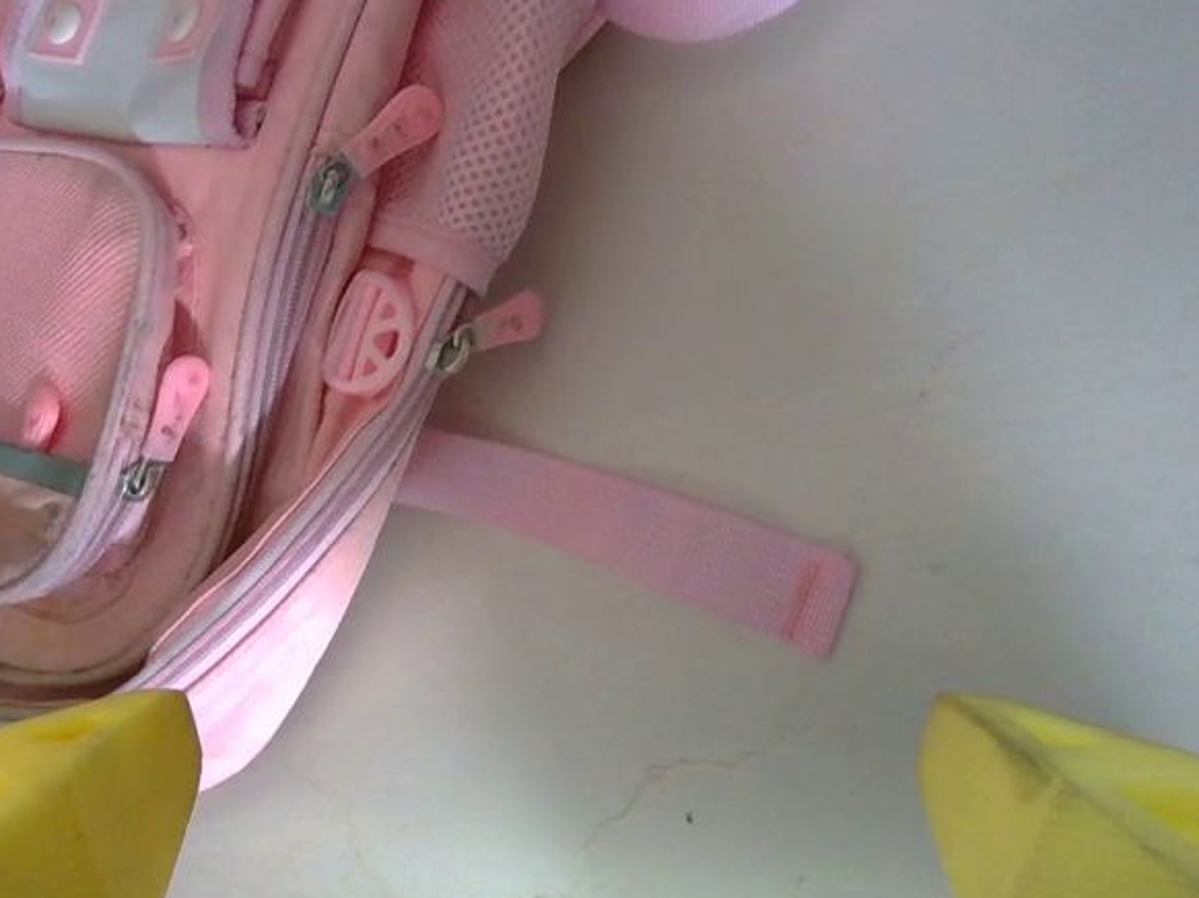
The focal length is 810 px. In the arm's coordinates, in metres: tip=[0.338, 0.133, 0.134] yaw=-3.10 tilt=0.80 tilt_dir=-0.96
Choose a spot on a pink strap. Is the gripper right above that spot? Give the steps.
Pink strap: at (713, 559)
Spot straight below the gripper: (794, 661)
Gap right in the picture ≈ -0.019 m
Gap up in the picture ≈ 0.026 m
Picture right, in the arm's axes = (cos(yaw), sin(yaw)) = (cos(-3.10), sin(-3.10)) = (-0.999, -0.042)
Picture up, in the arm's axes = (-sin(yaw), cos(yaw)) = (0.042, -0.999)
Move = gap right × picture right + gap up × picture up = -0.019 × (-0.999, -0.042) + 0.026 × (0.042, -0.999) = (0.020, -0.025) m
New position = tip + move = (0.338, 0.133) + (0.020, -0.025) = (0.358, 0.108) m
Length of the move = √(0.020² + (-0.025)²) = 0.032 m
Lined up (within 0.02 m)? 0.032 ≥ 0.02, so no
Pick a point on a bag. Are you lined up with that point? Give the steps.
Bag: at (192, 501)
Spot straight below the gripper: (794, 661)
Gap right in the picture ≈ -0.144 m
Gap up in the picture ≈ 0.041 m
Picture right, in the arm's axes = (cos(yaw), sin(yaw)) = (cos(-3.10), sin(-3.10)) = (-0.999, -0.042)
Picture up, in the arm's axes = (-sin(yaw), cos(yaw)) = (0.042, -0.999)
Move = gap right × picture right + gap up × picture up = -0.144 × (-0.999, -0.042) + 0.041 × (0.042, -0.999) = (0.146, -0.035) m
New position = tip + move = (0.338, 0.133) + (0.146, -0.035) = (0.484, 0.098) m
Length of the move = √(0.146² + (-0.035)²) = 0.150 m
Lined up (within 0.02 m)? 0.150 ≥ 0.02, so no
